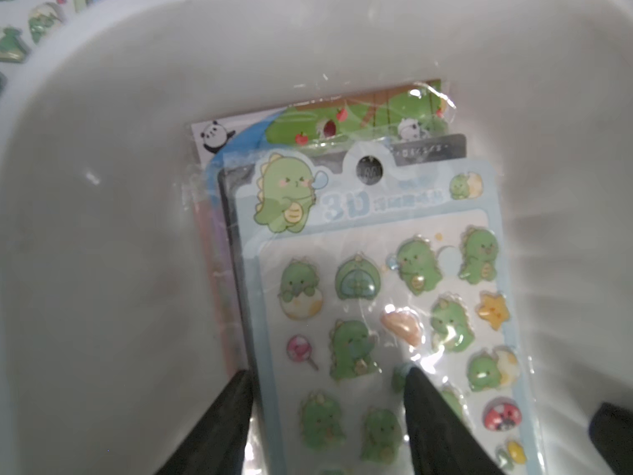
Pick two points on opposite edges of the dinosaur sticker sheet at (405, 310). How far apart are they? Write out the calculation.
Actual size ≈ 8.3 cm
Endpoints: (247, 338), (509, 293)
Size in the image = √((509 − 247)² + (338 − 293)²) = 266 px
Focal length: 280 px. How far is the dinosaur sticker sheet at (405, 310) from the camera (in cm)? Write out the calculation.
Distance = focal length × actual size / size in the image = 280 × 8.3 / 266 = 8.7 cm
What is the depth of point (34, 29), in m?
0.120
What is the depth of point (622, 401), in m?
0.084
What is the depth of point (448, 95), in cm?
9.8
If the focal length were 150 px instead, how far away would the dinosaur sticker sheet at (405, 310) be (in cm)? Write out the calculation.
Distance = focal length × actual size / size in the image = 150 × 8.3 / 266 = 4.7 cm
